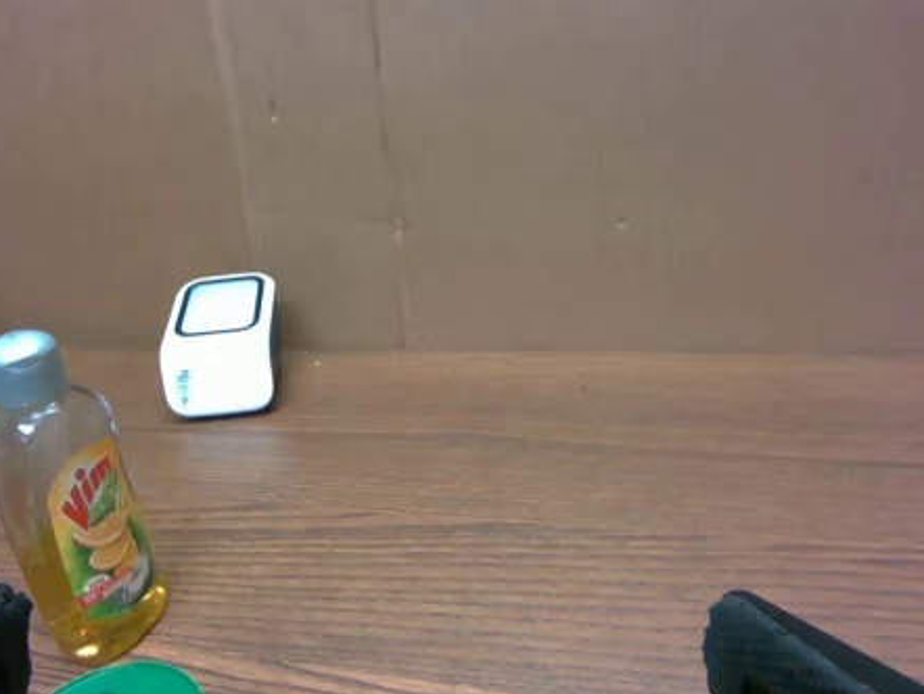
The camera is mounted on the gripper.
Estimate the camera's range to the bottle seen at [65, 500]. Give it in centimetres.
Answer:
30.3
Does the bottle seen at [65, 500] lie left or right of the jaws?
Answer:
left
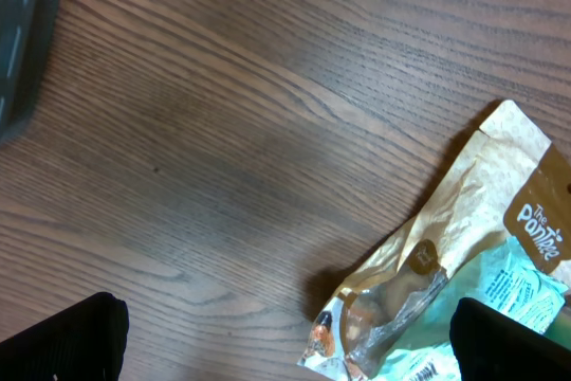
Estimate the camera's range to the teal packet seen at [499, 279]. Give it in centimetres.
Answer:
19.9
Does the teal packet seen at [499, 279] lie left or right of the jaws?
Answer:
right
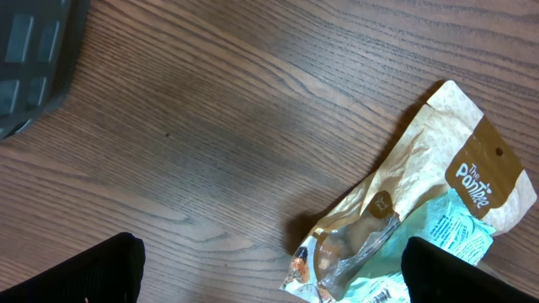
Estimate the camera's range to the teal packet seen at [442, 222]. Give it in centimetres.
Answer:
19.8
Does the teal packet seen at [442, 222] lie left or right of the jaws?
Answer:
right
